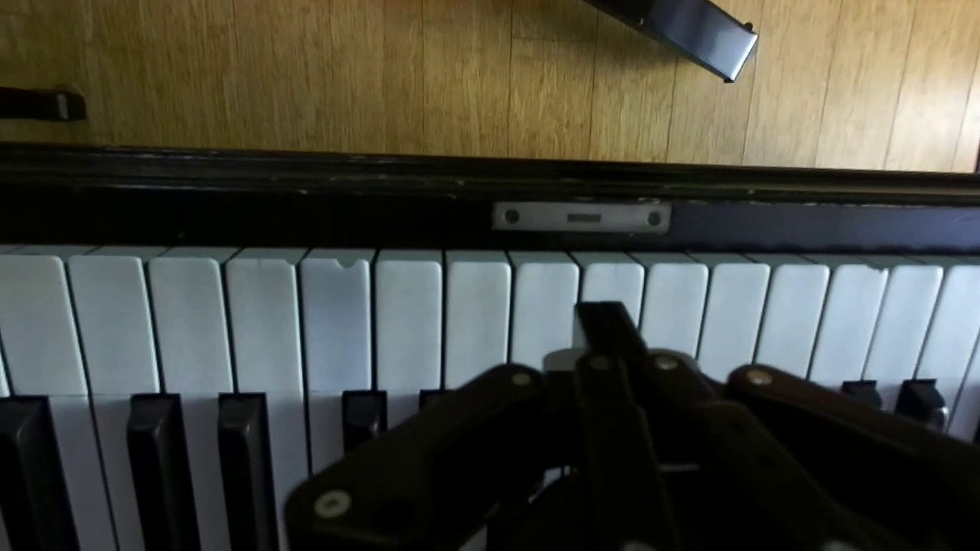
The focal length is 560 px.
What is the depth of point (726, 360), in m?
0.213
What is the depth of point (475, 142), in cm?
91.7
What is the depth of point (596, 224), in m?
0.212
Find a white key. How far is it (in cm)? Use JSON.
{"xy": [406, 268], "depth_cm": 18.8}
